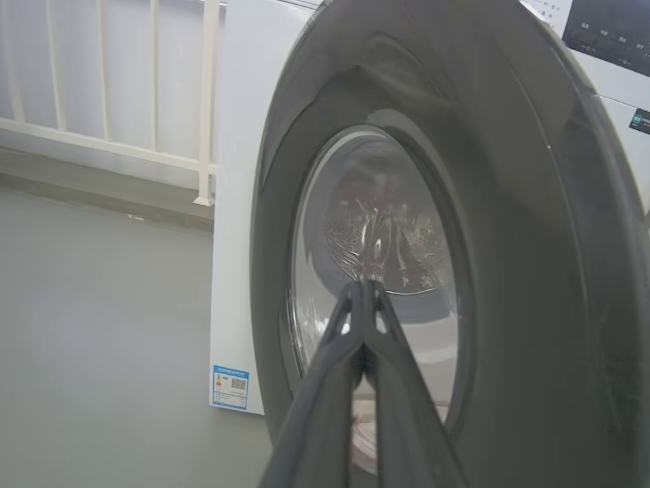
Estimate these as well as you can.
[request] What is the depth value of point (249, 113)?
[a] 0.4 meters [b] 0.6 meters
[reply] a
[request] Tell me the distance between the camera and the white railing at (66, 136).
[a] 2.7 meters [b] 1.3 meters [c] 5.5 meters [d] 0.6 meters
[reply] b
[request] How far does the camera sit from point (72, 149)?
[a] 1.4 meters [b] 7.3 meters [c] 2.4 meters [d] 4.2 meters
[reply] a
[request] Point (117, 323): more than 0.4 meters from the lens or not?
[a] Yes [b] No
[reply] a
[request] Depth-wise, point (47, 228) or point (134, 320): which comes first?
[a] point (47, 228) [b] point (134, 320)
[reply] b
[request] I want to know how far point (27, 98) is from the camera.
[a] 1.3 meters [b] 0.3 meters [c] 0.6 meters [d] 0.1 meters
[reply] a
